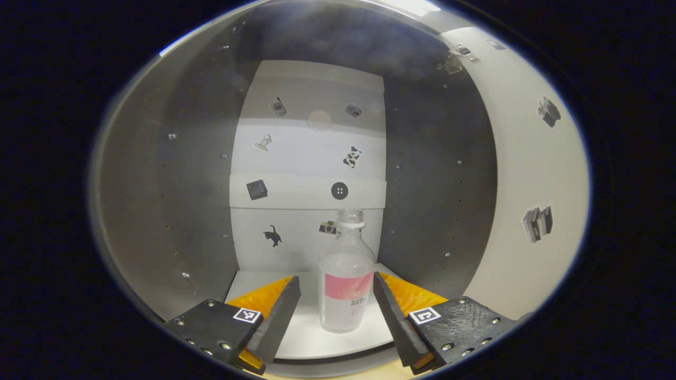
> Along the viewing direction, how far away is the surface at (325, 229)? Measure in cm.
about 36.6 centimeters
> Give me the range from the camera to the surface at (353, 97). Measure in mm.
about 382 millimeters
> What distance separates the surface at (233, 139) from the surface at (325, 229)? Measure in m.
about 0.299 meters
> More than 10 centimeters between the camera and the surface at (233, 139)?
yes
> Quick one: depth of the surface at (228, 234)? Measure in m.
about 0.273 meters
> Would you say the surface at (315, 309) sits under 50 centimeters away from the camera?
yes
